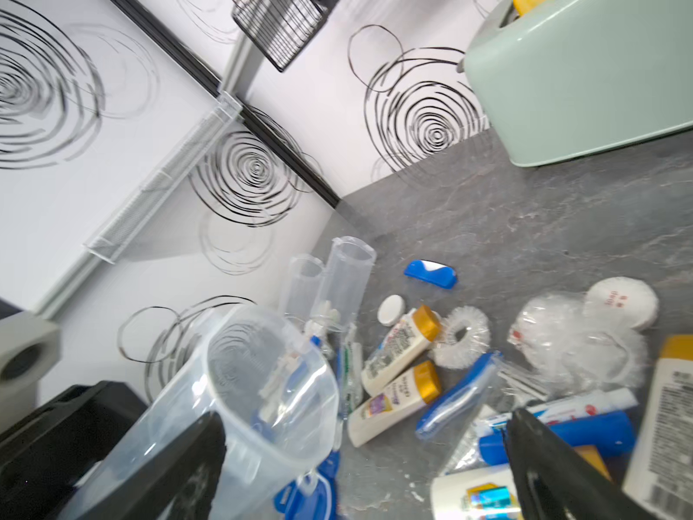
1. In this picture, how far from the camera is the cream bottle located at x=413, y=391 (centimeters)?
30.1 cm
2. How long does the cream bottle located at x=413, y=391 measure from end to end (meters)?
0.120 m
